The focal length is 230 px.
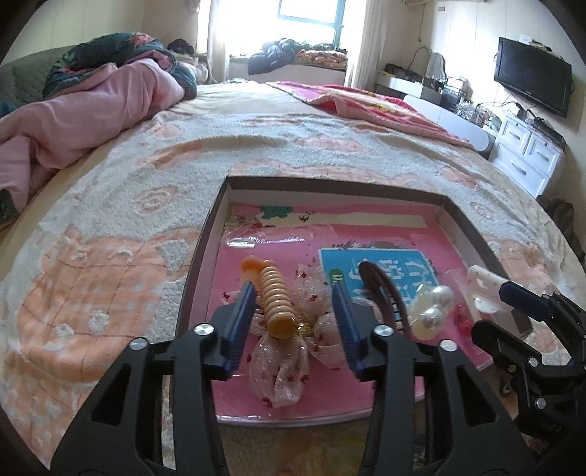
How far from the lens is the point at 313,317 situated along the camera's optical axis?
0.134m

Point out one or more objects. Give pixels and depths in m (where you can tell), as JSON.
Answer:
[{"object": "sheer pink bow", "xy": [289, 352], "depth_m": 0.112}, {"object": "dark brown clip", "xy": [381, 286], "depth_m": 0.162}, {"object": "blanket", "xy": [110, 234], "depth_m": 0.208}, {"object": "orange spiral hair tie", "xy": [277, 300]}, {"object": "tray", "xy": [205, 234], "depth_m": 0.171}]

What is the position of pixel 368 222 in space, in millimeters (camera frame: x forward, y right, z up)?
(255, 90, 13)

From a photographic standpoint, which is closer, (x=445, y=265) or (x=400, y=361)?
(x=400, y=361)

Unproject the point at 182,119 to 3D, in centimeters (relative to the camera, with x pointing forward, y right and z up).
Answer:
(53.9, -31.8, 33.0)

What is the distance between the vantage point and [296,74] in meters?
2.160

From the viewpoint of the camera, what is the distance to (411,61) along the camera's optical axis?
78.48 inches

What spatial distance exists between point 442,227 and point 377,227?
11.4 centimetres

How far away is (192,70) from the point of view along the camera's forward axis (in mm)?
841

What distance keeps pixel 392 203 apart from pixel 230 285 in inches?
8.58

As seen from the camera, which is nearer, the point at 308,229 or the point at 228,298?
the point at 228,298

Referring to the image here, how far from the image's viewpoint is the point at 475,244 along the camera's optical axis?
213 millimetres

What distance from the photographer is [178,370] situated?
0.175 feet

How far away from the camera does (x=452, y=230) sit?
0.253 meters

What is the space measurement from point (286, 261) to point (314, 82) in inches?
108.29

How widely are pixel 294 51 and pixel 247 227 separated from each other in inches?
109.31

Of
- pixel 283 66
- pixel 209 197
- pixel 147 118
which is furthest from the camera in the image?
pixel 283 66

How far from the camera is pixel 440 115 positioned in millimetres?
1480
